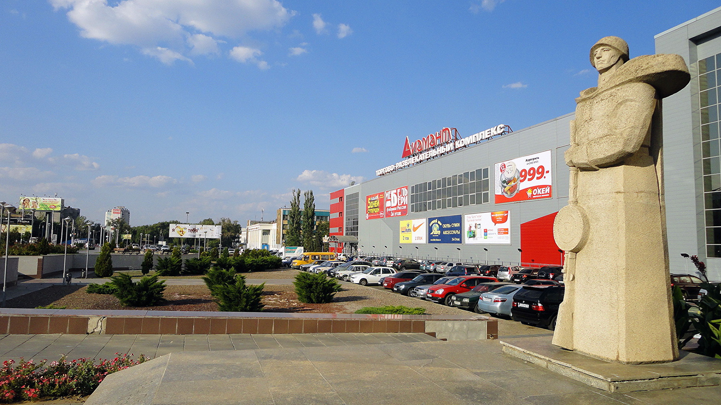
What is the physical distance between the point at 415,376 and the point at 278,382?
181 centimetres

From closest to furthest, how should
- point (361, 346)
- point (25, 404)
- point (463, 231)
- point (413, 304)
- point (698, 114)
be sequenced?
point (25, 404), point (361, 346), point (413, 304), point (698, 114), point (463, 231)

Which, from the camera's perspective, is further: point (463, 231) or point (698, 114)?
point (463, 231)

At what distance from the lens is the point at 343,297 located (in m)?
19.8

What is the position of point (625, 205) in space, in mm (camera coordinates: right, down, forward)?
(3939, 47, 6619)

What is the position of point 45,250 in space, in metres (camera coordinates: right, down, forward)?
(-22.92, 3.52, 32.29)

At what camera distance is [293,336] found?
1006 centimetres

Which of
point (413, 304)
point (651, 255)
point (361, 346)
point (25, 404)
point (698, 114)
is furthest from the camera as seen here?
point (698, 114)

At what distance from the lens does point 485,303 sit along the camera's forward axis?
1655 cm

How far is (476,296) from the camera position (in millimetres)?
17847

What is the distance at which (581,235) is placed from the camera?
23.1ft

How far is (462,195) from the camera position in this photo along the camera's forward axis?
5248cm

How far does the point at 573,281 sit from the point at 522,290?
310 inches

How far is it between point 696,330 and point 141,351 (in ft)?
32.5

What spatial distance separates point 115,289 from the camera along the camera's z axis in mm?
16178

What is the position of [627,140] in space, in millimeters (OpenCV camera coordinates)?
(3868, -902, 6450)

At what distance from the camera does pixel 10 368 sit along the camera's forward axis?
5801 mm

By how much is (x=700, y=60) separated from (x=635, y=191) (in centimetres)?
3363

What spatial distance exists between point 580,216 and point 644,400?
2.83 metres

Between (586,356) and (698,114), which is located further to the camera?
(698,114)

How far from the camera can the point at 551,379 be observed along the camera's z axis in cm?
604

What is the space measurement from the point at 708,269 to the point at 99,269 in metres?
41.5

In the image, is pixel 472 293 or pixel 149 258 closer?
pixel 472 293
